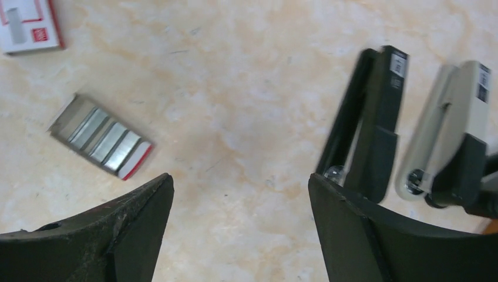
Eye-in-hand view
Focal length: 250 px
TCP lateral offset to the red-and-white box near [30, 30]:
Left 16.4 cm
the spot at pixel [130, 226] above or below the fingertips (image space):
Below
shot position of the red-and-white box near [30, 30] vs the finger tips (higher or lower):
Higher
